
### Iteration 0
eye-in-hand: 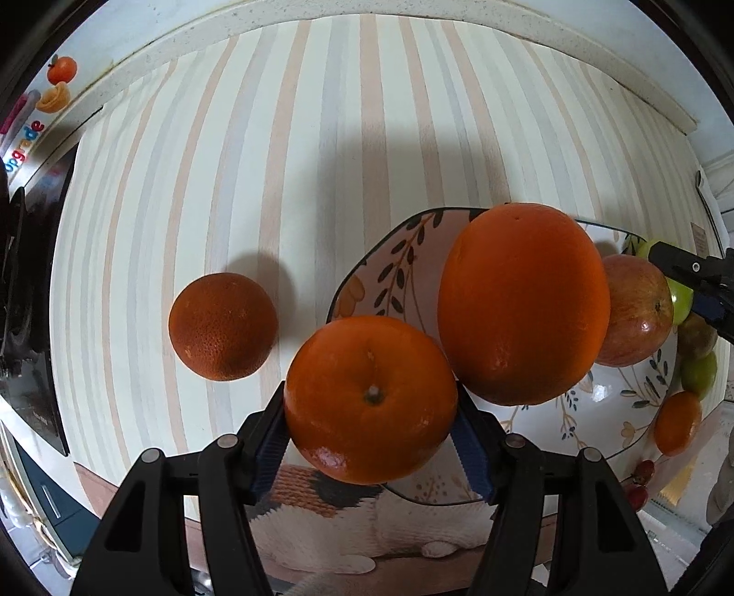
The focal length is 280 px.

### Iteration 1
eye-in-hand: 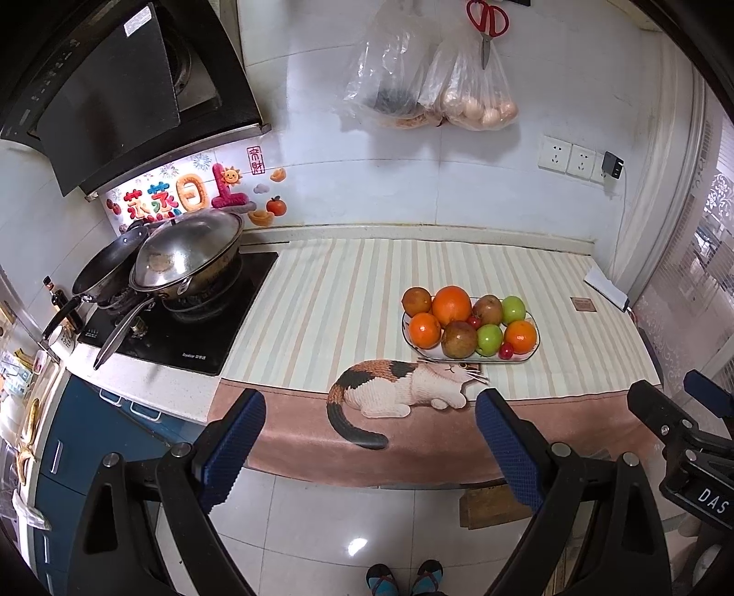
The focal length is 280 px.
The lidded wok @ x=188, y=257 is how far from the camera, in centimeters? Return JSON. {"value_cm": 47}
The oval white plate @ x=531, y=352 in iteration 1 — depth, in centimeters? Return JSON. {"value_cm": 45}
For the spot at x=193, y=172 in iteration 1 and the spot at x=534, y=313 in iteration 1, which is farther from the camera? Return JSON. {"value": "spot at x=193, y=172 in iteration 1"}
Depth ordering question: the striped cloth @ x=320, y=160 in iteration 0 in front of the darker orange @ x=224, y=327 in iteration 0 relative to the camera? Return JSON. {"value": false}
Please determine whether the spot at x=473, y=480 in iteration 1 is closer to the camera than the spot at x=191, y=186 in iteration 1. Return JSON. {"value": true}
